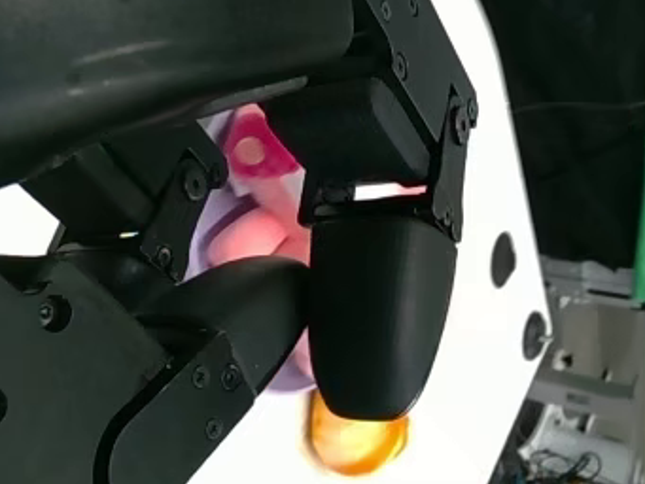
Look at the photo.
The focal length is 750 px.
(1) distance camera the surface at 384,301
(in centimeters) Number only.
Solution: 12.9
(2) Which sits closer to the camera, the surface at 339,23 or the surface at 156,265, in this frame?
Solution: surface at 339,23
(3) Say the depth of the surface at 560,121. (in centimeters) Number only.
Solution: 97.8
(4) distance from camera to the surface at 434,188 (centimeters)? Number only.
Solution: 13.4
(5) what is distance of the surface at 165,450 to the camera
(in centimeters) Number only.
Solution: 10.0
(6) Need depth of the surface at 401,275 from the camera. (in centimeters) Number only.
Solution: 12.9
